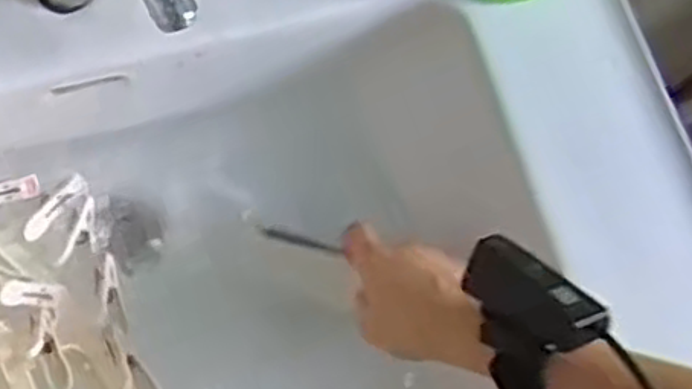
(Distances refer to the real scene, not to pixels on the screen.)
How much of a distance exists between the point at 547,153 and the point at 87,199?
0.316 m

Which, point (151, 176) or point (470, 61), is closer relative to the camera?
point (470, 61)

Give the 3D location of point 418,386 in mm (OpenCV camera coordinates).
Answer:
(43, 121, 632)

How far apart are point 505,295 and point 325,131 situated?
21.1cm

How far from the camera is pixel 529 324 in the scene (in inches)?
19.52

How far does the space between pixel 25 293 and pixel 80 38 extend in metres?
0.178

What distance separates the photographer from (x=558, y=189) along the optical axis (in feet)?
2.160

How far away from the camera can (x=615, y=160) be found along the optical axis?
0.636m

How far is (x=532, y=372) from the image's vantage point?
1.685ft

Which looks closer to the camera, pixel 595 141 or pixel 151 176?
pixel 595 141

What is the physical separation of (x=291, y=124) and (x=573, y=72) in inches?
7.44

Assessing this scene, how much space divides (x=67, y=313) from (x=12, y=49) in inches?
7.31

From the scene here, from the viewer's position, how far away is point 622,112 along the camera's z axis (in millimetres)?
628

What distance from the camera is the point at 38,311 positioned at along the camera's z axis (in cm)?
57.4

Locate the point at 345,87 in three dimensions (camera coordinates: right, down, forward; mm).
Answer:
(-1, -74, 652)

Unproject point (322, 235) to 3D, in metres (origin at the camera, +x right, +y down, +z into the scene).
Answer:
(-0.019, 0.029, 0.692)

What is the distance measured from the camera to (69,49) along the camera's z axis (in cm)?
61.8

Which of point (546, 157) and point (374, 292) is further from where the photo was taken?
point (546, 157)

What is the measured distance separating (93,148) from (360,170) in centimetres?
19.8

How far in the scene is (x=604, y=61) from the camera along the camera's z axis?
634mm

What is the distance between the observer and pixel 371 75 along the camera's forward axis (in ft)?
2.117
